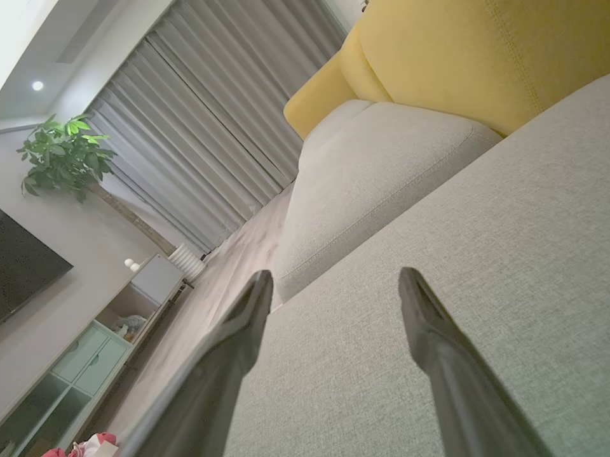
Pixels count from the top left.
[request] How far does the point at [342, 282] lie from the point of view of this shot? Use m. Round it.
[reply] 0.4
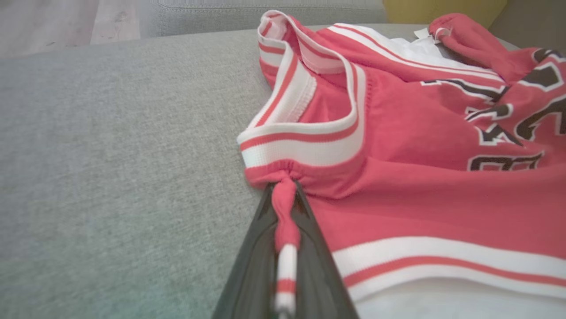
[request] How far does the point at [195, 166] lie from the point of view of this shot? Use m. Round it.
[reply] 0.1
